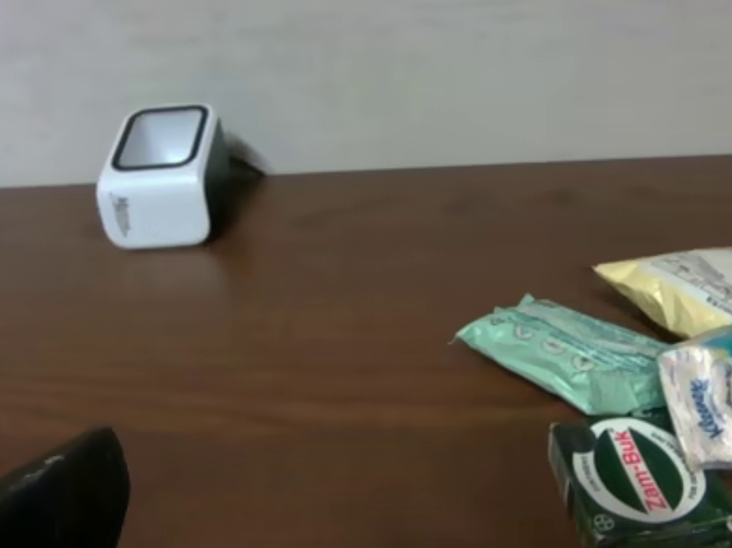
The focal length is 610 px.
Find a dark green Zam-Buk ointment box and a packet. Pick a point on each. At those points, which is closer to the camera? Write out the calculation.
Dark green Zam-Buk ointment box: pixel (658, 519), depth ≈ 24.3 cm
Packet: pixel (583, 356), depth ≈ 31.6 cm
Compare the depths: 24.3 < 31.6
Answer: dark green Zam-Buk ointment box
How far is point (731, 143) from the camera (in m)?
0.592
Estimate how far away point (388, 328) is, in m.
0.396
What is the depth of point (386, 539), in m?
0.268
